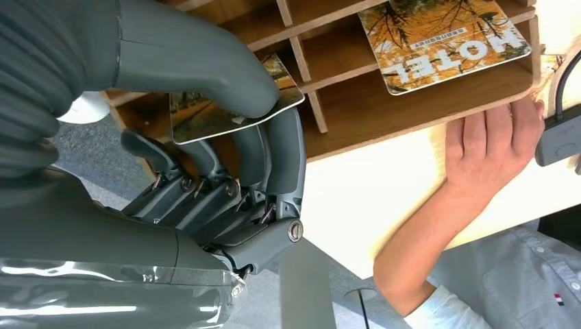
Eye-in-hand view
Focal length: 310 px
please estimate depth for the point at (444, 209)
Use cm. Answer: ~37.5 cm.
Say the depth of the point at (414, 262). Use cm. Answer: ~42.3 cm.
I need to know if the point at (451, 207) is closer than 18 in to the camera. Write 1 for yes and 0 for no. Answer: 1
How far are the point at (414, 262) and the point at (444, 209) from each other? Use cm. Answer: ~9.6 cm.
